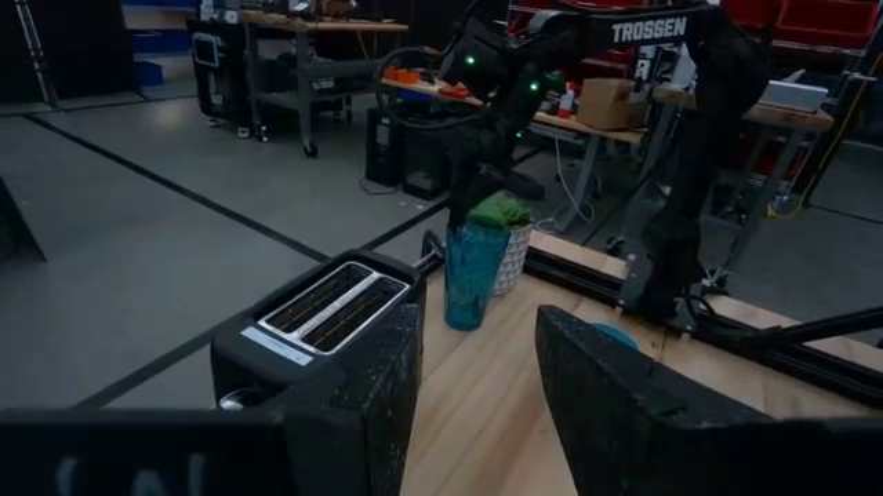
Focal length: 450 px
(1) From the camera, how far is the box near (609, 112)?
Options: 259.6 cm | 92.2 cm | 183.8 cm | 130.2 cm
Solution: 259.6 cm
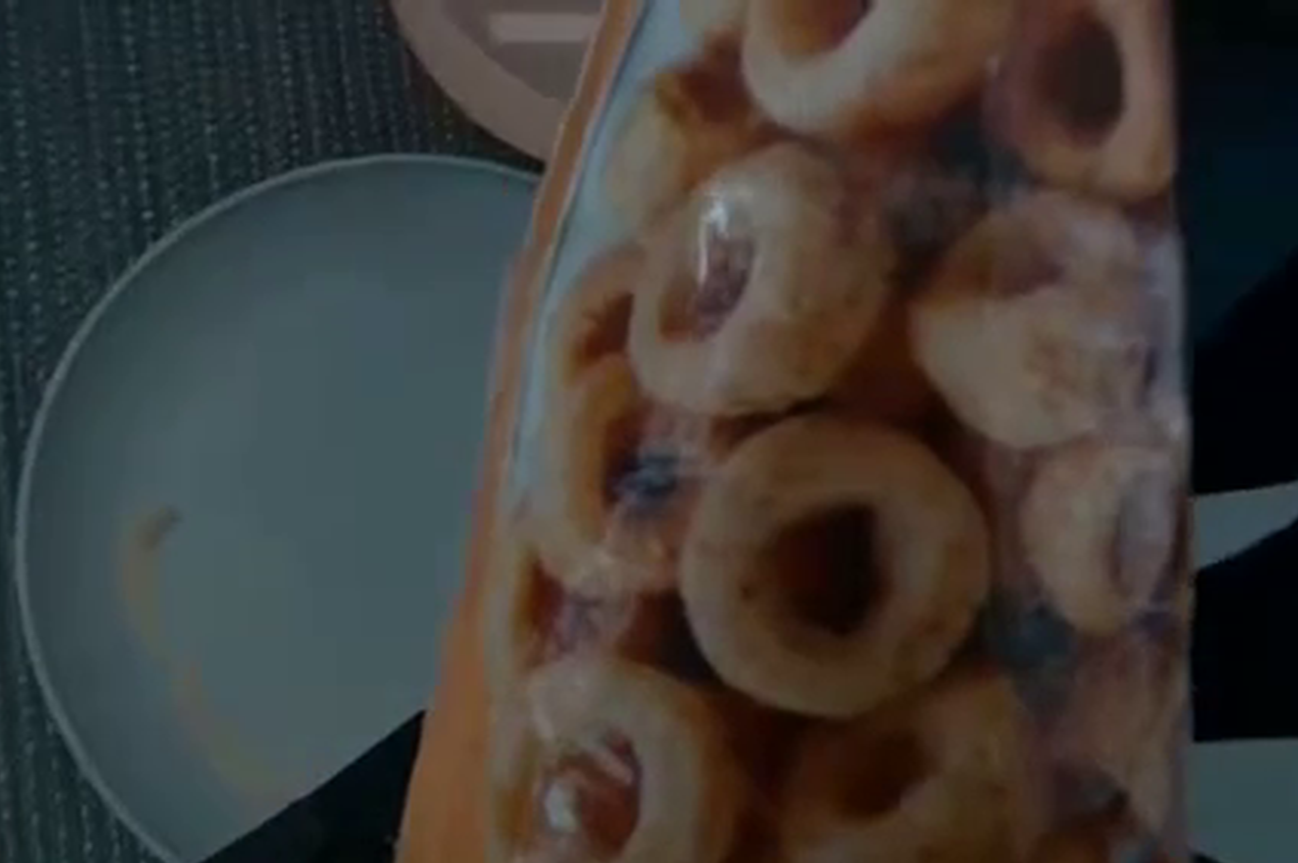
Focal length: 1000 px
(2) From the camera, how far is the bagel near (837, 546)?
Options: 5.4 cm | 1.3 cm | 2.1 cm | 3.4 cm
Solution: 5.4 cm
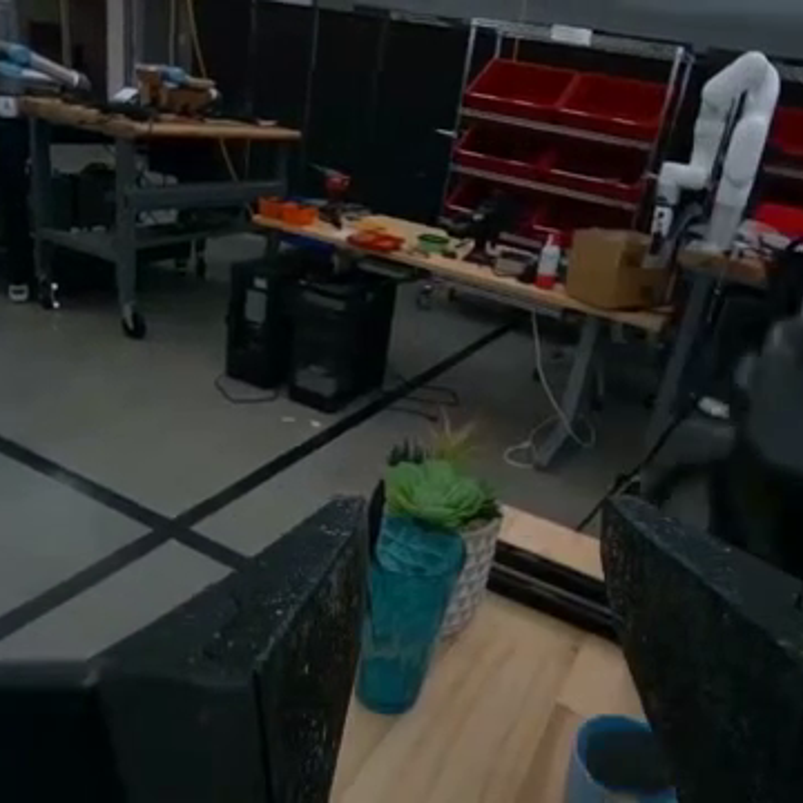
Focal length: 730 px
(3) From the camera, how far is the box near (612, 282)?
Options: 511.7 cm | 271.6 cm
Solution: 271.6 cm
